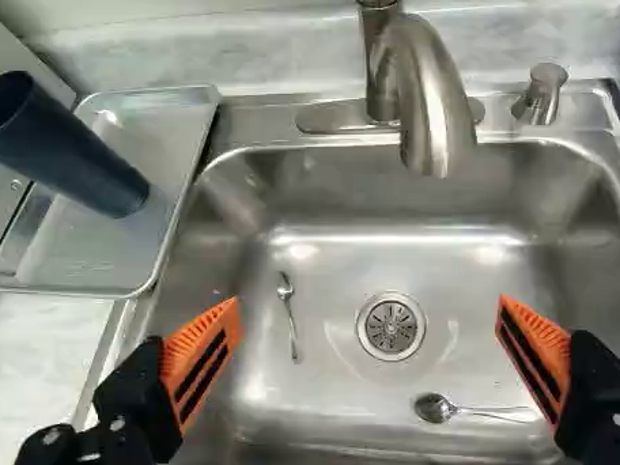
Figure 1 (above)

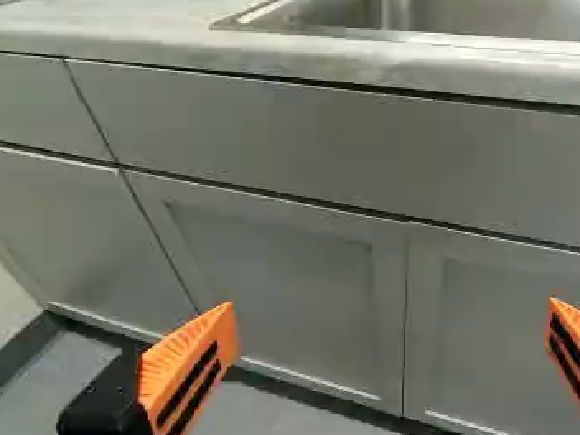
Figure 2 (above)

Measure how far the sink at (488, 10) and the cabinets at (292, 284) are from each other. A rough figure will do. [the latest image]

61 cm

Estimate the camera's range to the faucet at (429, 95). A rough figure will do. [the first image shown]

19 cm

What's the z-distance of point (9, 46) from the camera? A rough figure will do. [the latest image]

61 cm

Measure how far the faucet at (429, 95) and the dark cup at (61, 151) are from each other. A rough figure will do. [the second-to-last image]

37 cm

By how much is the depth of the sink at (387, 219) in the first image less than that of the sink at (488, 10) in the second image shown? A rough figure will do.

10 cm

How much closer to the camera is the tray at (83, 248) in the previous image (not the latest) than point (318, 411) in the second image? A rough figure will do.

50 cm

